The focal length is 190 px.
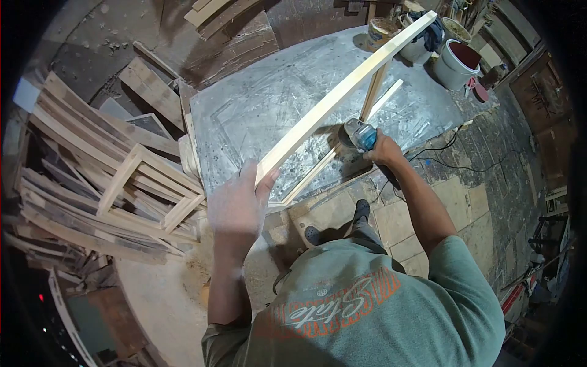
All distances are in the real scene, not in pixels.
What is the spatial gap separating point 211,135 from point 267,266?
766mm

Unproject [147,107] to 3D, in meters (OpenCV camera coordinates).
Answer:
(-0.758, -0.411, 0.709)

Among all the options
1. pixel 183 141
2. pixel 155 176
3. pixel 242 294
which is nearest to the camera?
pixel 242 294

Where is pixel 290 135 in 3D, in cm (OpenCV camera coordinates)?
(-0.3, -6.9, 25.3)

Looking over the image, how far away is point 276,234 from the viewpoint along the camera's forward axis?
128.6 centimetres

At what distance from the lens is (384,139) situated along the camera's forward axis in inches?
17.50

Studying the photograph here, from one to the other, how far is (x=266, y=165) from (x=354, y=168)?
16.96 inches

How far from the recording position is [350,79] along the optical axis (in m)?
0.243

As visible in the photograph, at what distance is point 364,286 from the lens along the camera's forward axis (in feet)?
0.697

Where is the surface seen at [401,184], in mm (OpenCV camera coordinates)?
(246, -4, 384)

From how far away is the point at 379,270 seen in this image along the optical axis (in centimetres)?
23.9

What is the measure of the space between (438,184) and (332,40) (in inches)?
49.60

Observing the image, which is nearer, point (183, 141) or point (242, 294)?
point (242, 294)

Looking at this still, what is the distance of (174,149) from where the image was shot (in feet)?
2.923

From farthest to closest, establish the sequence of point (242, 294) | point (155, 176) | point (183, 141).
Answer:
point (183, 141), point (155, 176), point (242, 294)

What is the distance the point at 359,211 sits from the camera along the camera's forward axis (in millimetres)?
1243

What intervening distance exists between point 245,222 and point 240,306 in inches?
6.38

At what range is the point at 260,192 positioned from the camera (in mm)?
255

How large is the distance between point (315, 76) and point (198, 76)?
67.9 cm

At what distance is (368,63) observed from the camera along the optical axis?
0.238 metres

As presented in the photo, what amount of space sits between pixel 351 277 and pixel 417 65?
875 mm
